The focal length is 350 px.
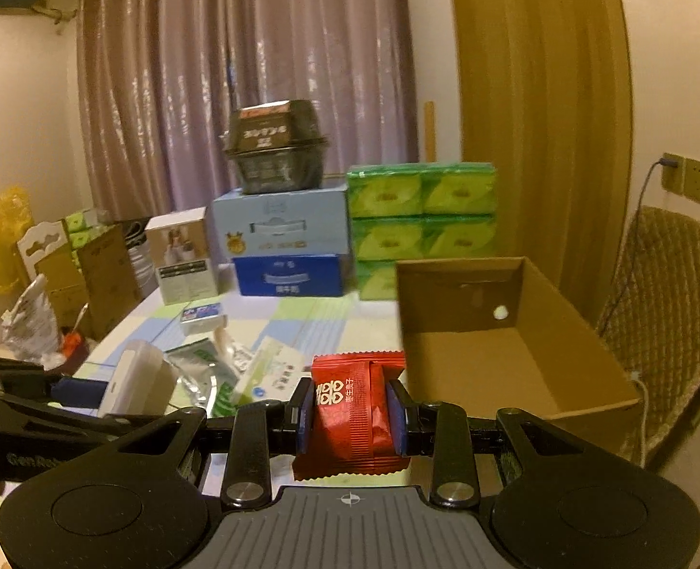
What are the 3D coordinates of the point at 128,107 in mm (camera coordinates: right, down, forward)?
(-1182, -970, 1499)

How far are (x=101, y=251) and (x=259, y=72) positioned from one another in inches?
41.93

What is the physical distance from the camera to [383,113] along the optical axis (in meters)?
1.48

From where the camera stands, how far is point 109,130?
5.170ft

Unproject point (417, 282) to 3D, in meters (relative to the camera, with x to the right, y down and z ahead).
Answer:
(0.105, -0.004, 0.554)

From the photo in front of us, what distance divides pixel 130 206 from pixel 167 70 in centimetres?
80.6

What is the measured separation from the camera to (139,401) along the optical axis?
6.01 inches

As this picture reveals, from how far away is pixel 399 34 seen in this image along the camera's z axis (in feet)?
4.33

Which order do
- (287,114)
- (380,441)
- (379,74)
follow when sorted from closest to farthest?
(380,441)
(287,114)
(379,74)

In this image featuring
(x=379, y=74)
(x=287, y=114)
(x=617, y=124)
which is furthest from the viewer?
(x=379, y=74)

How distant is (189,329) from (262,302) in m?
0.17

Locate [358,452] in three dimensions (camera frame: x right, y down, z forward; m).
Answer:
(0.003, 0.057, 0.112)

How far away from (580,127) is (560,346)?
650mm

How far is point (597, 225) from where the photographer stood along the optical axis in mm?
821

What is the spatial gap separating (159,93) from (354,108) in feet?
3.31

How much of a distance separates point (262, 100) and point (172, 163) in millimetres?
562

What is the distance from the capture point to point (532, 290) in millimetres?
497

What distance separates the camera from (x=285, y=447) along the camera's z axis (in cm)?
9.1

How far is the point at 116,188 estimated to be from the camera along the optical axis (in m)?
1.74

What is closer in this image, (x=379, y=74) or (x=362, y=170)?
(x=362, y=170)

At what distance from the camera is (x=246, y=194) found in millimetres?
700

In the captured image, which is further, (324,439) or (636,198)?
(636,198)

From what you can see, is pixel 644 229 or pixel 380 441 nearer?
pixel 380 441
